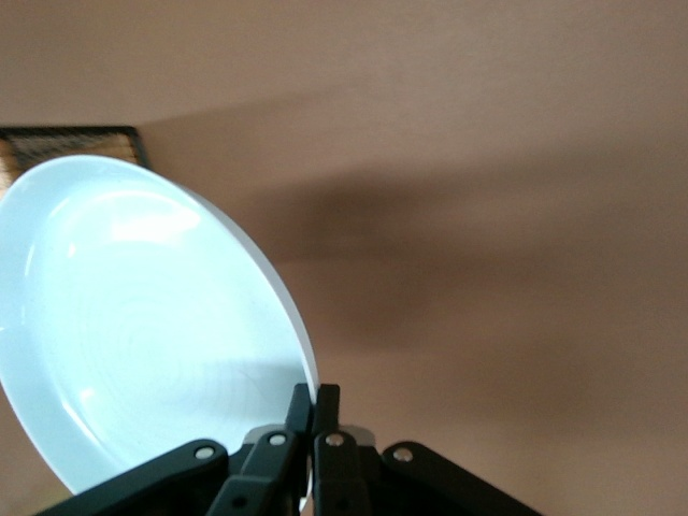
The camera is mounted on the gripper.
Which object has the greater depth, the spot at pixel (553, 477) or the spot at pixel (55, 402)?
It's the spot at pixel (553, 477).

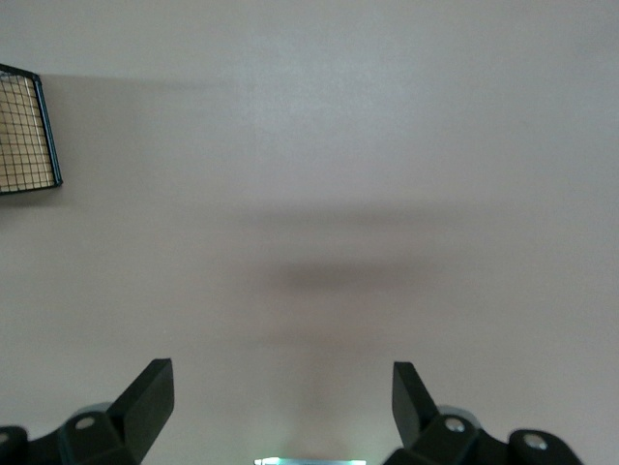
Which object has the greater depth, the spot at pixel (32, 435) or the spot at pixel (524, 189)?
It's the spot at pixel (32, 435).

